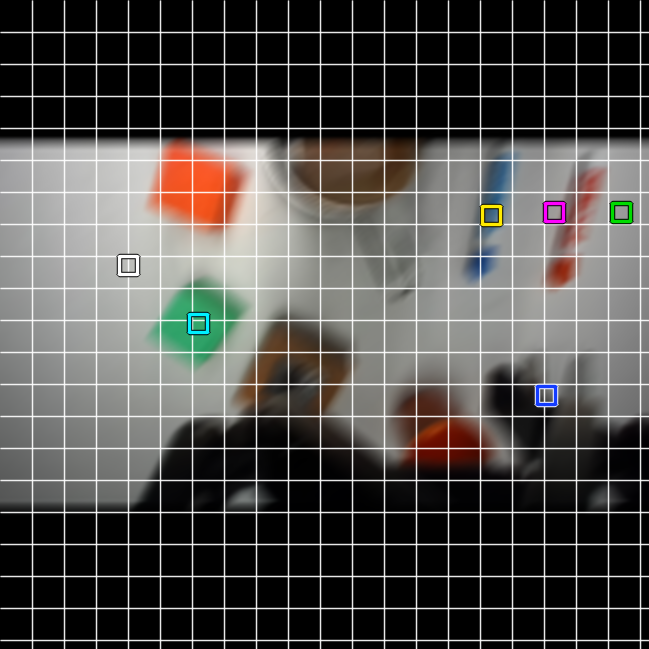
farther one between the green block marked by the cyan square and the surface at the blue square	surface at the blue square
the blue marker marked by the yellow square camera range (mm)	337
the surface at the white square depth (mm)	361
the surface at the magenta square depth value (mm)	352
